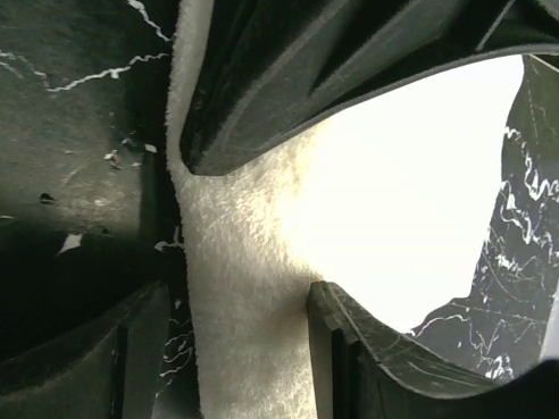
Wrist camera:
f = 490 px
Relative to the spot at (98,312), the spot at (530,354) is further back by 401 mm.
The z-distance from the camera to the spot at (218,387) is 154 mm.
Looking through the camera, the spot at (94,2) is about 123 mm away.
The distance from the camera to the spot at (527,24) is 142 mm.
